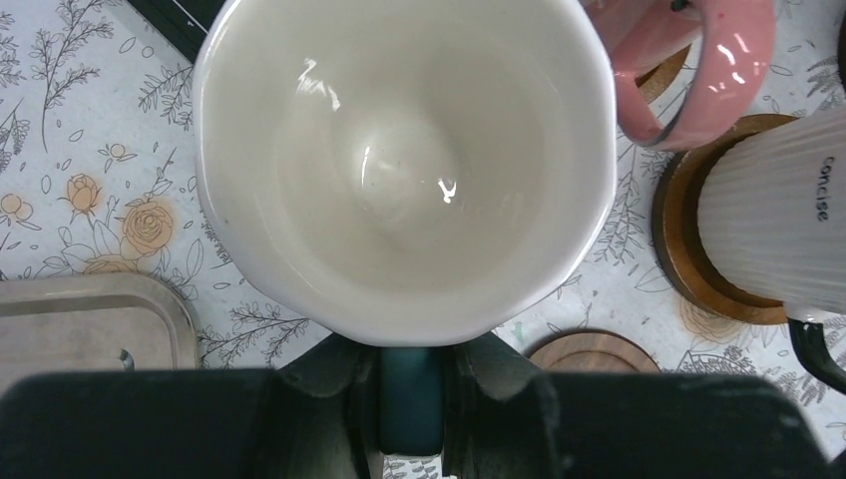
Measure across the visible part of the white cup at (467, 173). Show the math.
Actual span ≈ 8.4 cm
Opposite edges: (198, 173), (615, 173)
Span in the image = 615 − 198 = 417 px
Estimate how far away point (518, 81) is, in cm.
9.3
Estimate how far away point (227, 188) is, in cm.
8.7
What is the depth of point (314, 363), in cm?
7.9
